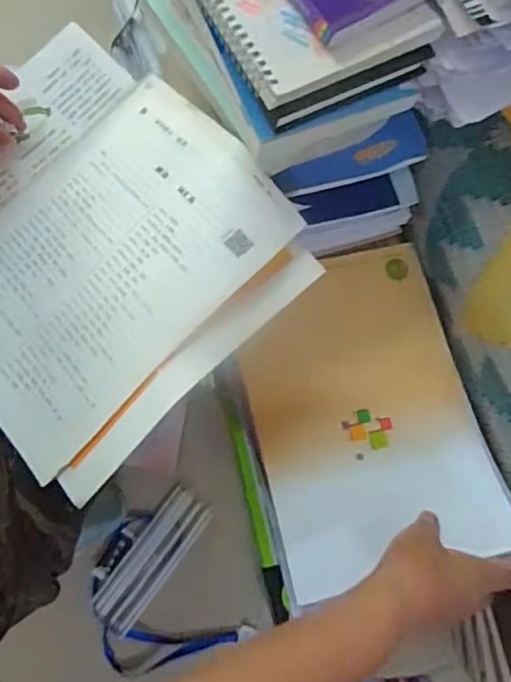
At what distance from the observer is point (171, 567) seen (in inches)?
31.48

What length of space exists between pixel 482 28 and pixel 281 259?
0.708ft

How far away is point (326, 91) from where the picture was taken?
0.37m

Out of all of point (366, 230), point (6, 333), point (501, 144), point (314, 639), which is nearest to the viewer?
point (314, 639)

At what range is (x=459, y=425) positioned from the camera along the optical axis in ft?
1.78

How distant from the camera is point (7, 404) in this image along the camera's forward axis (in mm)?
423

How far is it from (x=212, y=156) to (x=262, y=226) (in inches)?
2.82

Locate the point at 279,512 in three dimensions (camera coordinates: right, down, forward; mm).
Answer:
(20, 153, 521)

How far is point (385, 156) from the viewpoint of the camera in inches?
19.70

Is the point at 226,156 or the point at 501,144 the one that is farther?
the point at 501,144

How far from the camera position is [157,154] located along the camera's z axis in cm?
42.8

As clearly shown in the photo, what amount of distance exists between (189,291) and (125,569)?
21.64 inches

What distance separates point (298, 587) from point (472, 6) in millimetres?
475

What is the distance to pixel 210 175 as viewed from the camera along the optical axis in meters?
0.41

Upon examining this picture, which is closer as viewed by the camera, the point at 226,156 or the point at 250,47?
the point at 250,47

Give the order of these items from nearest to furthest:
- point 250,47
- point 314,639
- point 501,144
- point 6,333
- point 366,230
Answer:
point 250,47 < point 314,639 < point 6,333 < point 501,144 < point 366,230

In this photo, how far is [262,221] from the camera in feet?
1.32

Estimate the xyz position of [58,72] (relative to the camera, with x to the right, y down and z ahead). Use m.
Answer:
(-0.181, -0.248, 0.452)

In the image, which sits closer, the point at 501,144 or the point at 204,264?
the point at 204,264

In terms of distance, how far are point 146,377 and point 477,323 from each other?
0.981 ft

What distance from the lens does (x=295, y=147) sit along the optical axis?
0.41m

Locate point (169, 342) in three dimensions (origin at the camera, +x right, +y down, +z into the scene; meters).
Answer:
(-0.064, 0.000, 0.395)

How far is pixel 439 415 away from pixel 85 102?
443mm
